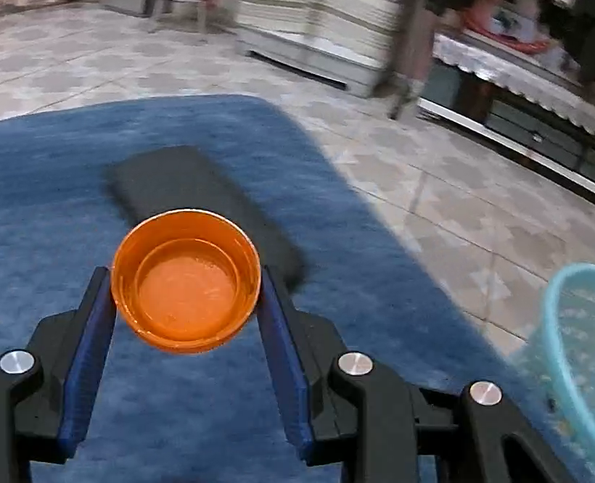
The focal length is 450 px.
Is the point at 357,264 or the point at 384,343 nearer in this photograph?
the point at 384,343

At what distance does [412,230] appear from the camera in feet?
4.195

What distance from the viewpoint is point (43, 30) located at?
186.8cm

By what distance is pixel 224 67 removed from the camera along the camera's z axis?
1.918m

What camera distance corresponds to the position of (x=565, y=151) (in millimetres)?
1776

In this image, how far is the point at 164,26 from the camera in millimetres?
2244

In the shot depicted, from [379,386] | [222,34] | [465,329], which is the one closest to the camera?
[379,386]

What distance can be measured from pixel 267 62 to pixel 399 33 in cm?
67.2

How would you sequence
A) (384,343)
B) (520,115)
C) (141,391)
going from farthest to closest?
(520,115), (384,343), (141,391)

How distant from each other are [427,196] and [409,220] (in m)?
0.179

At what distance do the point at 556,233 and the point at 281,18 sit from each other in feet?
4.958

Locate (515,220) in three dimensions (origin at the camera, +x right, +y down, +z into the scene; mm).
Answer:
(793, -42, 1480)

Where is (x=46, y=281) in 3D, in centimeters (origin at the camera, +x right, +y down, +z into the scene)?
(-14.3, 2.7, 23.1)

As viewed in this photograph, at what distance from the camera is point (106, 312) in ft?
0.320

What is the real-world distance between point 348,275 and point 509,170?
5.880 feet

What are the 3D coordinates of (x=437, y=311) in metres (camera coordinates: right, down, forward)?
(0.099, 0.050, 0.300)

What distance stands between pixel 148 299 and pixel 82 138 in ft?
0.892

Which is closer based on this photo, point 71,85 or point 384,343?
point 384,343

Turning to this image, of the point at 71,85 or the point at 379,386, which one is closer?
the point at 379,386

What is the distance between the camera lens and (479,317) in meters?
1.066

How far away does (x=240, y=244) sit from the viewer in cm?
11.7

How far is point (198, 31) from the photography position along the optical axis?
2.271m

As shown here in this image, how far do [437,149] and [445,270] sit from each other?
0.760 metres
